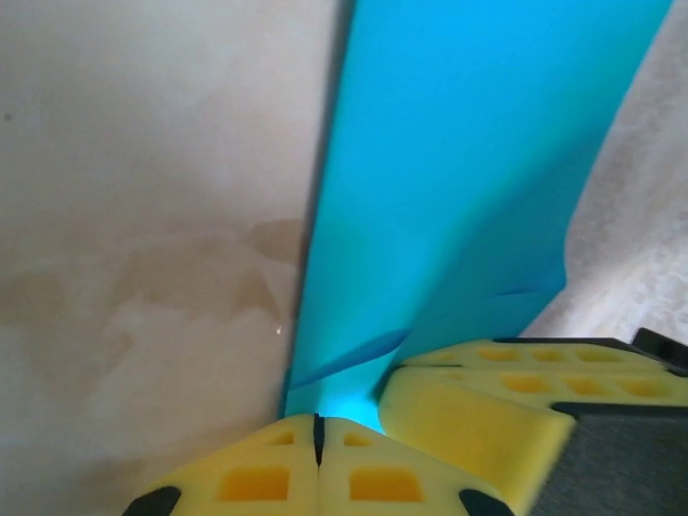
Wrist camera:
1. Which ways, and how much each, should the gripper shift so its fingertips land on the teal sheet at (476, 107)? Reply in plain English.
The move is 3.0 cm right, 6.4 cm up and 2.2 cm forward.
